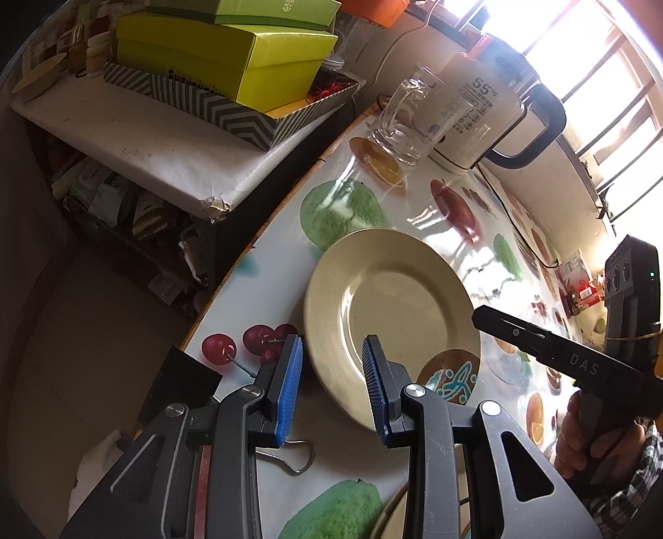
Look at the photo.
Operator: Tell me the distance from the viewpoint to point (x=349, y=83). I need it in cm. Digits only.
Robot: 29
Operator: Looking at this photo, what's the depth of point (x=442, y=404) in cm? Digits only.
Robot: 7
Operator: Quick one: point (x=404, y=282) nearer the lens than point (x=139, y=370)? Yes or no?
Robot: Yes.
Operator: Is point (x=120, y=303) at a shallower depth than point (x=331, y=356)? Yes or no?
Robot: No.
